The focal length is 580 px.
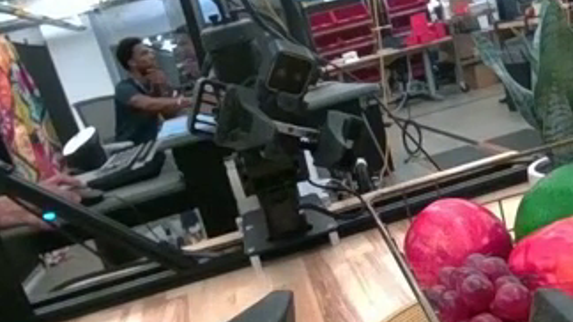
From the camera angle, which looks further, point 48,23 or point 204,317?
point 48,23

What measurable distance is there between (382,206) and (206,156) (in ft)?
1.509

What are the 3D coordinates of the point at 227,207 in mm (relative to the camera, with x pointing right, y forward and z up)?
(-115, 1172, -96)

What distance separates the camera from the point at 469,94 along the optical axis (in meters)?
5.772

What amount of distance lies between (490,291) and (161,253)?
56.8 cm

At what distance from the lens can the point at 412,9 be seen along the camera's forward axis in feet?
17.359

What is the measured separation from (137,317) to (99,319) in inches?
2.45

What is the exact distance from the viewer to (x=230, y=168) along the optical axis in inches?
41.32

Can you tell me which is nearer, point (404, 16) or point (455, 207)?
point (455, 207)

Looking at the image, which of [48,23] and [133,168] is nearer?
[133,168]

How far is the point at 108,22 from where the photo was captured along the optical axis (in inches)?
199.99

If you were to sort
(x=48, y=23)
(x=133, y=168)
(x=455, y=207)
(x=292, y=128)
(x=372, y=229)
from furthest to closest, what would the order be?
(x=48, y=23), (x=133, y=168), (x=372, y=229), (x=292, y=128), (x=455, y=207)

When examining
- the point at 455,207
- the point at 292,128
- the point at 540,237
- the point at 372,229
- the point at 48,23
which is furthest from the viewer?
the point at 48,23

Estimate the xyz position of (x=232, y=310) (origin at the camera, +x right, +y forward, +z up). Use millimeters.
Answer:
(-62, 671, -175)

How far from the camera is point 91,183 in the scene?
1375 millimetres

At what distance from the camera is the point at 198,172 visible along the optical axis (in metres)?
1.169

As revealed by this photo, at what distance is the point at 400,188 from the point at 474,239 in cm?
42.4

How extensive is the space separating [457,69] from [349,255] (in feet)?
16.921

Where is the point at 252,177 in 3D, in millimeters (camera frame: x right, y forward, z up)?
(-42, 755, -23)

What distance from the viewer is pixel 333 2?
526.1 centimetres

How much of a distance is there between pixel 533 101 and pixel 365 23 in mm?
4917

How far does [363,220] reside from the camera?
800mm

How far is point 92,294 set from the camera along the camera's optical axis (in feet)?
2.661
